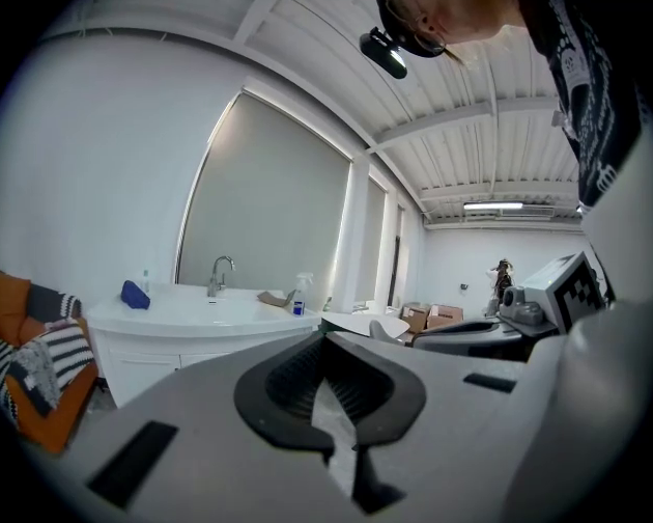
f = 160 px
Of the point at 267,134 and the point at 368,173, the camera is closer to the point at 267,134.
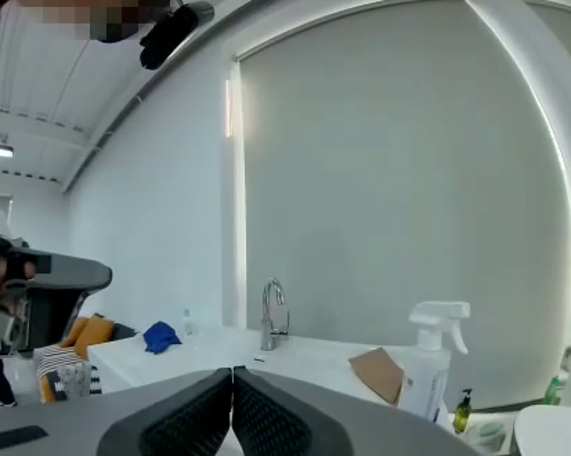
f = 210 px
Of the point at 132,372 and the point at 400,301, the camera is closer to the point at 132,372.
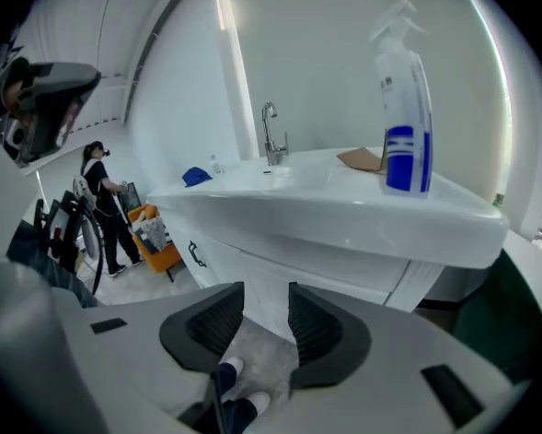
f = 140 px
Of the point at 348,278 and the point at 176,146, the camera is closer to the point at 348,278.
